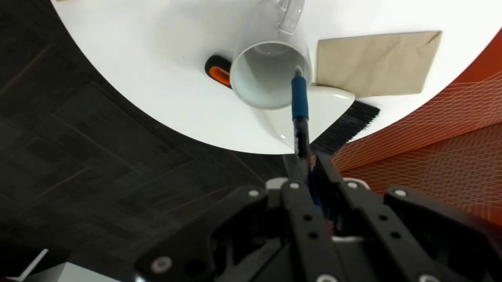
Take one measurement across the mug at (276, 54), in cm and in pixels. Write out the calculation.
Actual span ≈ 7.7 cm
Edges: (235, 54), (308, 54)
Apparent span = 308 − 235 = 73 px
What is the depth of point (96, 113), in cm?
146.4
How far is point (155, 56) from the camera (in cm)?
43.0
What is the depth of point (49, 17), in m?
1.116
